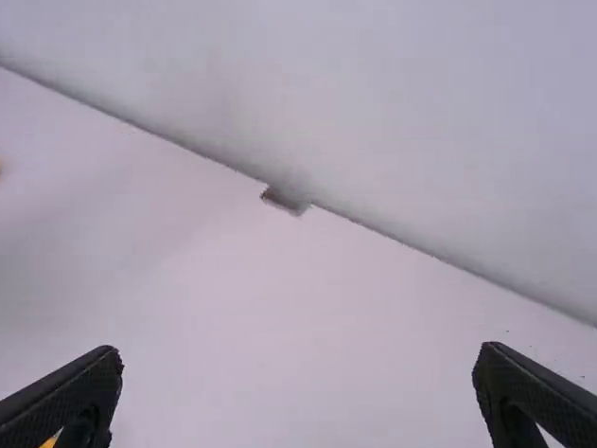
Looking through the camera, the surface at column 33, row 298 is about 15.2 inches away.
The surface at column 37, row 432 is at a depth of 2.6 inches.
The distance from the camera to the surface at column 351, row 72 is 15.1 inches.
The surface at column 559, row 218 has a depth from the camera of 14.2 inches.
